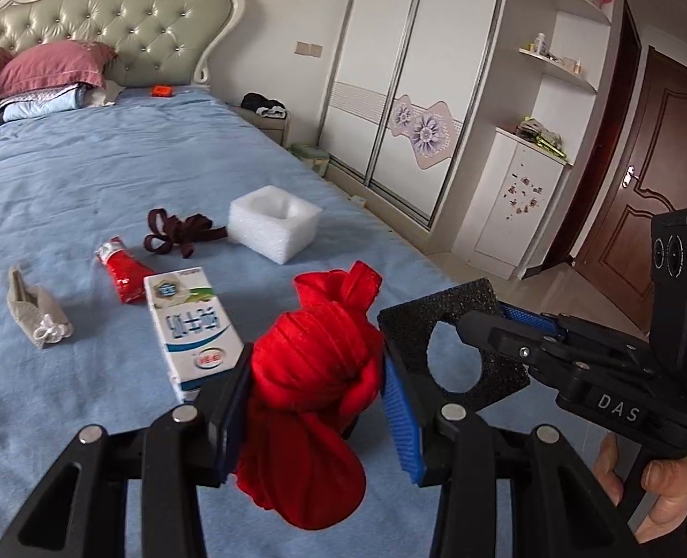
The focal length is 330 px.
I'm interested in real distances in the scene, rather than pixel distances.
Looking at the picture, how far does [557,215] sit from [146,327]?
1.994 m

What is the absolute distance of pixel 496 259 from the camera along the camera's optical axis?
165.8cm

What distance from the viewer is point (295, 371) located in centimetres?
10.3

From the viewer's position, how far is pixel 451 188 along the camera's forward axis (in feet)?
4.867

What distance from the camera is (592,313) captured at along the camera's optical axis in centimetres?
172.2

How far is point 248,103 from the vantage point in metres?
1.719

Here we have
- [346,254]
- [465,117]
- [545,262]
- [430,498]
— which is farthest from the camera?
[545,262]

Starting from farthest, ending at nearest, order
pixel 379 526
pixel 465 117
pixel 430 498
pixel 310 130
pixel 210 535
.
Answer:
pixel 310 130 > pixel 465 117 > pixel 430 498 > pixel 379 526 > pixel 210 535

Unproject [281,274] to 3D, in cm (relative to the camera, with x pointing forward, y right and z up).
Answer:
(35.5, -6.7, 0.5)

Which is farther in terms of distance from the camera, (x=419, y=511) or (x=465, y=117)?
(x=465, y=117)

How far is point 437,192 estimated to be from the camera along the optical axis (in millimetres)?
1574

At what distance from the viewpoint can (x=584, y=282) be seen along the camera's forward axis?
2103 mm

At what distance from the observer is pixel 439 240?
1672mm

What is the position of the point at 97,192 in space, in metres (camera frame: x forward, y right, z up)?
(0.406, -0.392, 0.138)

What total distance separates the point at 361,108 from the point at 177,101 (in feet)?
3.807

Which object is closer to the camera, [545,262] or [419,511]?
[419,511]

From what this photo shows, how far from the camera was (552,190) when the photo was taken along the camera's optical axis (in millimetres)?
1377

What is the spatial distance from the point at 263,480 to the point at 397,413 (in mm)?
47

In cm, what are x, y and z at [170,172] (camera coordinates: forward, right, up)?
(51.3, -31.1, 19.2)

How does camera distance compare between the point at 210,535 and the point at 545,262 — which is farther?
the point at 545,262

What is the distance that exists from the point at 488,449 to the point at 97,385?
248 mm

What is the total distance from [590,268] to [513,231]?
1265 mm

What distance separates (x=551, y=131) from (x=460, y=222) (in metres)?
0.729
